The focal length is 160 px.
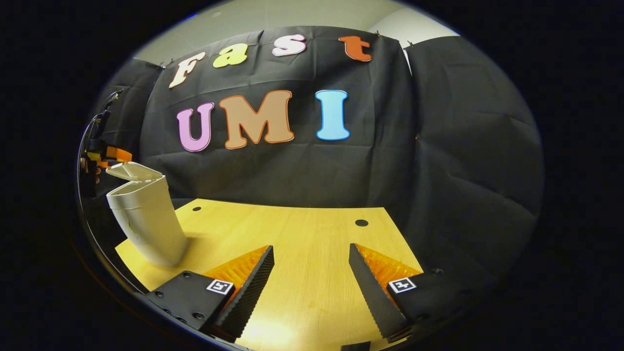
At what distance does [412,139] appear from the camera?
2.266ft

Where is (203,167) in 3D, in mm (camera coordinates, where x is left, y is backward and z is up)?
(621, -779, 69)

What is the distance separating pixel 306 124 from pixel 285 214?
473 millimetres

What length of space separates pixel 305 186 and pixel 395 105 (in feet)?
2.16

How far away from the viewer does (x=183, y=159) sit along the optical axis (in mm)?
726

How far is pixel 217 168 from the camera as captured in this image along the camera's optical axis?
2.585ft

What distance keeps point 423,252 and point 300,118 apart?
38.82 inches

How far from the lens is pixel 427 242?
58.5cm

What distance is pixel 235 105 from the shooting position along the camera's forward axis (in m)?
0.70

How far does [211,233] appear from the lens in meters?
0.48

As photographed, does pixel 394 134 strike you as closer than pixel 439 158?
No

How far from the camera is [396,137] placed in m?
0.70

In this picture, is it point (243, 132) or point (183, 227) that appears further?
point (243, 132)

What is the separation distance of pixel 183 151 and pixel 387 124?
1.12 m

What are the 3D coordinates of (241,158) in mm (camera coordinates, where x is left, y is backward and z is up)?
(363, -776, 105)

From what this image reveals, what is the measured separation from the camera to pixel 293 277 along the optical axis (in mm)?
319

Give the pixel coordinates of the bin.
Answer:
(148, 221)

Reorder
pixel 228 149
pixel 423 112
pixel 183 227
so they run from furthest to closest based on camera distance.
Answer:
1. pixel 228 149
2. pixel 423 112
3. pixel 183 227

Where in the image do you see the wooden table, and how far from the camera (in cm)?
(301, 224), 58.9 cm
